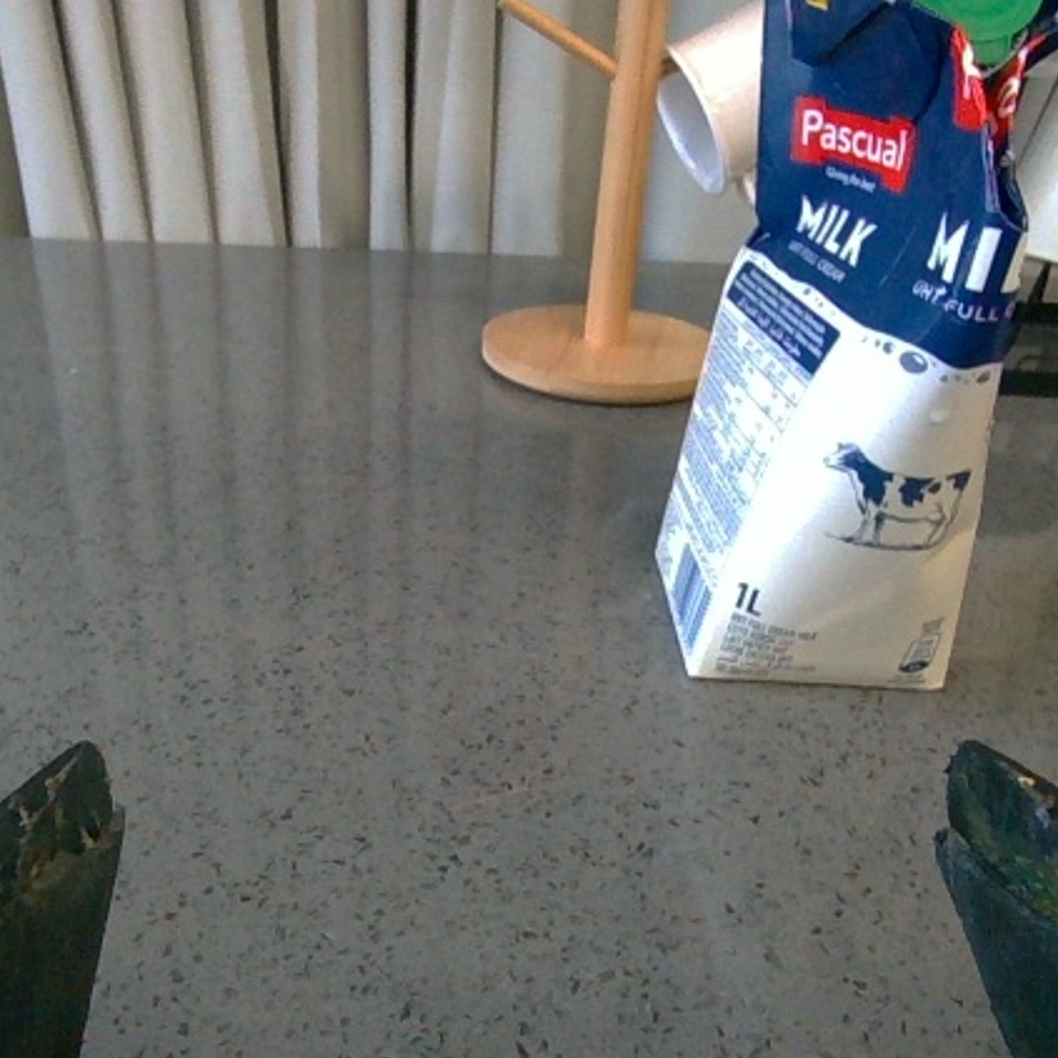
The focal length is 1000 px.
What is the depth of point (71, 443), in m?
0.423
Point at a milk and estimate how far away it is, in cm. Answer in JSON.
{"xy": [849, 358], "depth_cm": 23.3}
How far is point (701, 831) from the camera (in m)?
0.240
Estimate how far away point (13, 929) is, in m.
0.078
